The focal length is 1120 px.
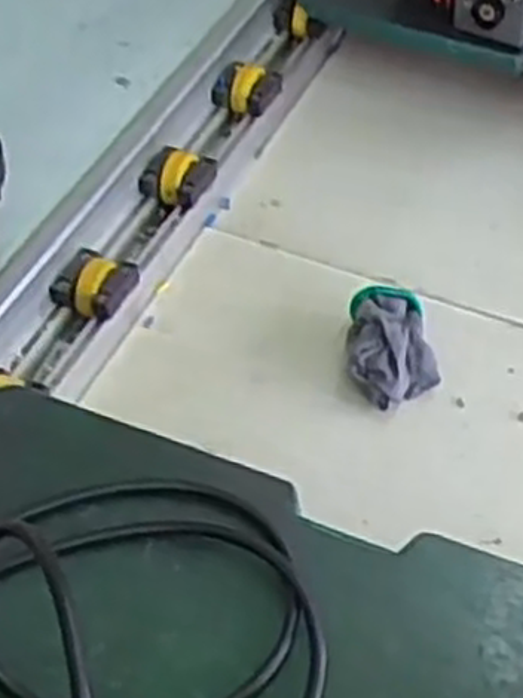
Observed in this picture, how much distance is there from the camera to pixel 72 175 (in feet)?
3.133

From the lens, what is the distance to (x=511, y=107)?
111.3cm

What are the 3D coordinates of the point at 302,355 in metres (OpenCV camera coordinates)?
(0.034, 0.006, 0.922)

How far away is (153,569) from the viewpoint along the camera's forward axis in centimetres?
67.8

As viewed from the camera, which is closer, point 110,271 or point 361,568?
point 361,568

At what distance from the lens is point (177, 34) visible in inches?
42.43

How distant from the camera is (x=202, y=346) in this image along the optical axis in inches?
36.05

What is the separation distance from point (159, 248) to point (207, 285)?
0.053 metres

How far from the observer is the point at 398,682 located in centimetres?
63.7

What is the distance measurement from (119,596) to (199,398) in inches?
8.97

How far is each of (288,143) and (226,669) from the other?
0.583 metres

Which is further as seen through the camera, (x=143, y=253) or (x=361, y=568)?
(x=143, y=253)

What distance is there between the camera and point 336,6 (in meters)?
1.113

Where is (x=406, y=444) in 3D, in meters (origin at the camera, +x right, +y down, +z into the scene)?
(0.112, 0.074, 0.851)

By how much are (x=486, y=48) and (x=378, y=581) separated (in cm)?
59.6

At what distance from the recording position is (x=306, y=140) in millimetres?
1083

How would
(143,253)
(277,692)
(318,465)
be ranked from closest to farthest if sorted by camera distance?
(277,692) < (318,465) < (143,253)

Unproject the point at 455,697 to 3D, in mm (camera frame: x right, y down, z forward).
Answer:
(112, 202, 630)

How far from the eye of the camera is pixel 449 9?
108.7cm

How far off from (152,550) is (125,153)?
1.392 feet

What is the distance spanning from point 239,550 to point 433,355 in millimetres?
272

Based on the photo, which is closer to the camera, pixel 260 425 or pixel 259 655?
pixel 259 655

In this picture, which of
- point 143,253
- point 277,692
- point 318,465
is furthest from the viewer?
point 143,253
